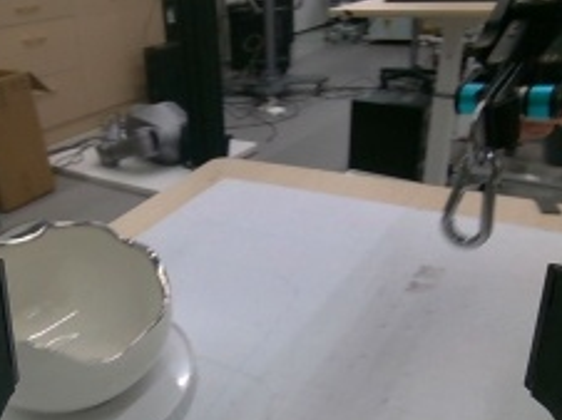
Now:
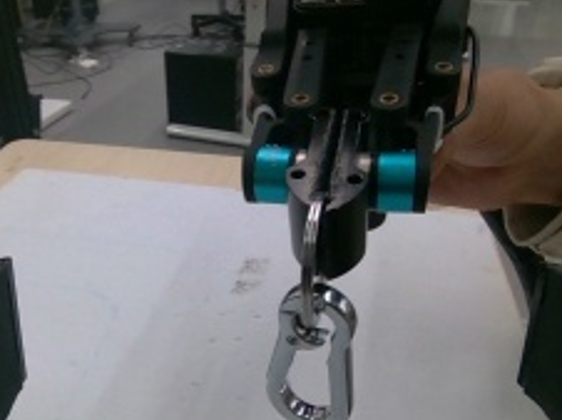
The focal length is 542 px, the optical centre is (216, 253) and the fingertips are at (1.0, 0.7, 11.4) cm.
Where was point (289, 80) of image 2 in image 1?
[495, 49]
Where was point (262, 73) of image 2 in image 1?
[479, 45]
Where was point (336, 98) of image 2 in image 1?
[519, 57]
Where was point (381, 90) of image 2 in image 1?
[549, 52]
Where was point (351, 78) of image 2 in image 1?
[536, 47]
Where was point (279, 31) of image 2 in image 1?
[497, 21]
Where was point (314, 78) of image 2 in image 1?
[511, 47]
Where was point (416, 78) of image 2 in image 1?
out of view
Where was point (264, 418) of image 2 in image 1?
[428, 394]
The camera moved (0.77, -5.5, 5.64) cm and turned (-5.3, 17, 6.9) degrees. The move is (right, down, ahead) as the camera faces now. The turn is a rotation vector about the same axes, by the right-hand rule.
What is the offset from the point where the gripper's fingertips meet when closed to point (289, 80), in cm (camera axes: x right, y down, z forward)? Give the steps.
Same point in image 1: (495, 49)
Lens distortion: small
Without the rotation = (495, 49) rotated by (5.3, -17, -6.9) degrees = (294, -10)
Shift in y = -10 - 80 = -90 px
Pixels from centre = -10 - 253 = -263 px
Depth = (focal length * move down - pixels from centre * move ahead) / shift = (542 * (-5.5) - (-263) * 5.64) / (-90) = (-2981 - (-1483.32)) / (-90) = -1497.68 / (-90) = 16.6 cm
Right of the camera = (x - centre x) * depth / focal length = (289 - 216) * 16.6 / 542 = 2.2 cm
Down from the camera = (y - centre y) * depth / focal length = (80 - 253) * 16.6 / 542 = -5.3 cm
Offset = (right, down, depth) - fingertips = (2.2, -5.3, 16.6) - (1.0, 0.7, 11.4) = (1.2, -6.0, 5.2) cm
Is that point where the fingertips would close? no
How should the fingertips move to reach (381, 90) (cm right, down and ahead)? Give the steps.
Same point in image 1: (549, 52)
Lens distortion: small
Without the rotation = (549, 52) rotated by (5.3, -17, -6.9) degrees = (339, -7)
Shift in y = -7 - 90 = -97 px
Pixels from centre = -7 - 253 = -260 px
Depth = (focal length * move down - pixels from centre * move ahead) / shift = (542 * (-5.5) - (-260) * 5.64) / (-97) = (-2981 - (-1466.4)) / (-97) = -1514.6 / (-97) = 15.6 cm
Right of the camera = (x - centre x) * depth / focal length = (381 - 216) * 15.6 / 542 = 4.7 cm
Down from the camera = (y - centre y) * depth / focal length = (90 - 253) * 15.6 / 542 = -4.7 cm
Offset = (right, down, depth) - fingertips = (4.7, -4.7, 15.6) - (1.0, 0.7, 11.4) = (3.7, -5.4, 4.2) cm
Is that point where the fingertips would close? no
